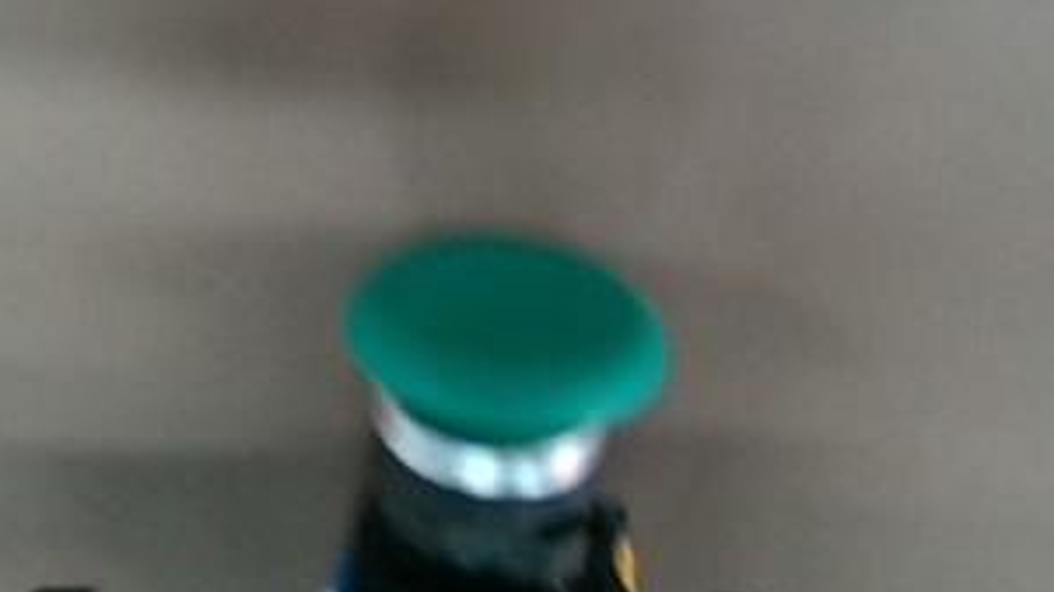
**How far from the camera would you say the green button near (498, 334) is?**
15.8 cm

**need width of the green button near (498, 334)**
3.8 cm

